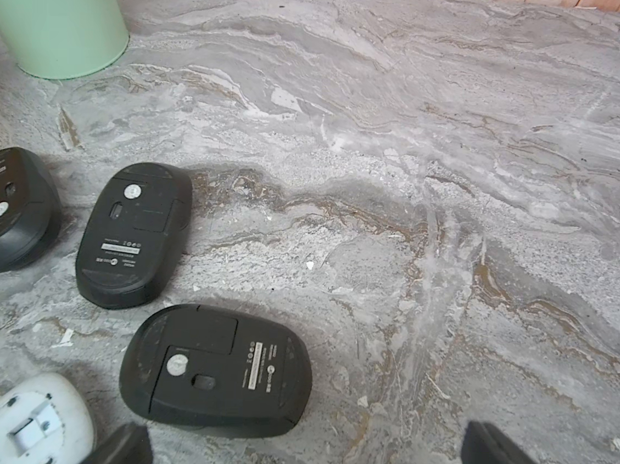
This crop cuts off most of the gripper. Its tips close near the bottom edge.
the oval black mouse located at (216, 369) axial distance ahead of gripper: 0.076 m
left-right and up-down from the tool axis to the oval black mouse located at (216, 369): left by 0.049 m, down by 0.054 m
